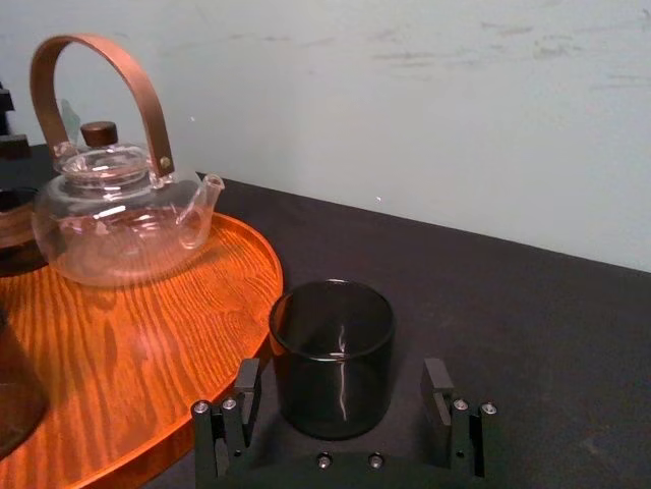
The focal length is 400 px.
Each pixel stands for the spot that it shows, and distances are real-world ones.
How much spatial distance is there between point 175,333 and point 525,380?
0.775ft

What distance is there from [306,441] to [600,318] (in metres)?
0.231

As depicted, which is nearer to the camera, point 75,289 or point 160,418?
point 160,418

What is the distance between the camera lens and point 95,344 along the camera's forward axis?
0.921 ft

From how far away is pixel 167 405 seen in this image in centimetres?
23.3

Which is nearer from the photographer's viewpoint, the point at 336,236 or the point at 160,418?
the point at 160,418

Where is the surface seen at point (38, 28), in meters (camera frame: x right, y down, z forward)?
(-0.493, -0.379, 0.677)

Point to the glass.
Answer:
[333,357]

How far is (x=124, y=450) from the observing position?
208 millimetres

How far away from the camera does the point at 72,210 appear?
313 mm

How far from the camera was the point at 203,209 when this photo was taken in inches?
12.95

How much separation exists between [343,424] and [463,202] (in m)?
0.278

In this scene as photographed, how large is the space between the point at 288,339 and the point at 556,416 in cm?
15.7

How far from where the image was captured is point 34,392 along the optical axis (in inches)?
8.77

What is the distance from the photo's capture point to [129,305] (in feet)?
1.046

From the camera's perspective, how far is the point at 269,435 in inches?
8.64

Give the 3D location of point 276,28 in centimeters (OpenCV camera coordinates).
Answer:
(-5.7, -24.5, 43.7)

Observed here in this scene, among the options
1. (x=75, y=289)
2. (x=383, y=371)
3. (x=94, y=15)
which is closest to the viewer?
(x=383, y=371)
